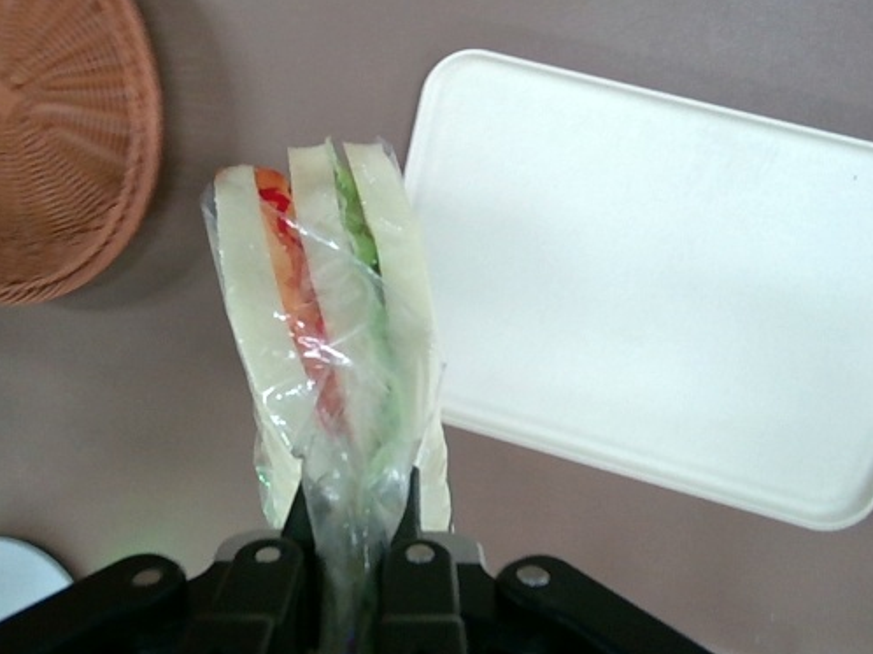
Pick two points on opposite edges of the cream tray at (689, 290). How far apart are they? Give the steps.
True span ≈ 27.1 cm
Edge pixels: (632, 478), (719, 107)
Span in the image = √((719 - 632)² + (478 - 107)²) = 381 px
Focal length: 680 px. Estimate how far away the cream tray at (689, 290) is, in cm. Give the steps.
Distance = focal length × true span / span in the image = 680 × 27.1 / 381 = 48.4 cm
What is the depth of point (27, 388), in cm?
59.1
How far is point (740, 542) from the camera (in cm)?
51.1
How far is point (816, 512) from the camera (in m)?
0.493
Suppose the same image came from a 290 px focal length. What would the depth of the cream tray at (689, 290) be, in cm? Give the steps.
Distance = focal length × true span / span in the image = 290 × 27.1 / 381 = 20.6 cm
